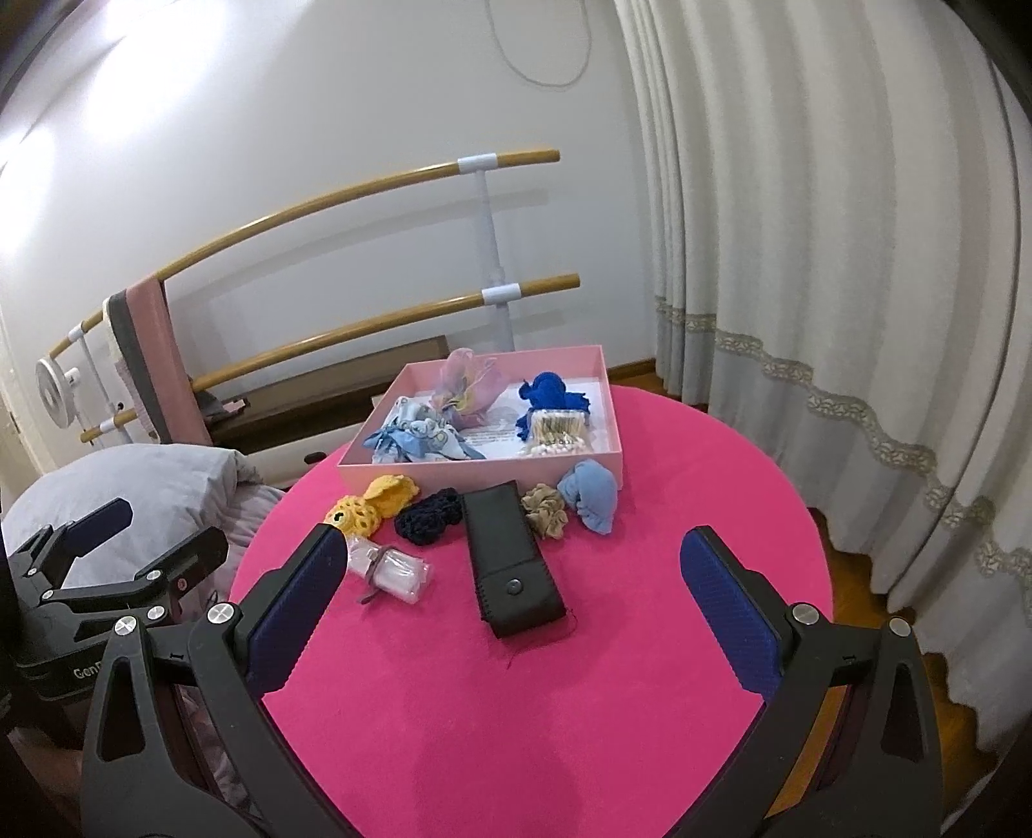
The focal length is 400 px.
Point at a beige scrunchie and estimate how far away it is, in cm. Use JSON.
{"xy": [547, 511], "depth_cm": 33.1}
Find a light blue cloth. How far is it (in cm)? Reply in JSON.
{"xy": [591, 497], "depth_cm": 31.8}
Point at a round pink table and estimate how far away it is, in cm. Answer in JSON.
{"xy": [581, 710], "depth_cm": 20.1}
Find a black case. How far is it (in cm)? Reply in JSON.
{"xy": [510, 568], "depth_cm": 28.1}
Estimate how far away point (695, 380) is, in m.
1.563
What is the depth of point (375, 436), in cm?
40.3
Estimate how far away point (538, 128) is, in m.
1.322
